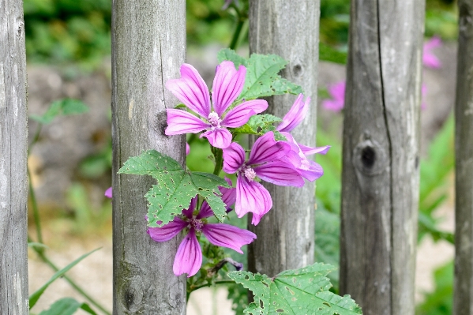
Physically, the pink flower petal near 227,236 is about 0.026 m in length.
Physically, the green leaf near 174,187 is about 0.051 m in length.
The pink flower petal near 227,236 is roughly 0.011 m across.
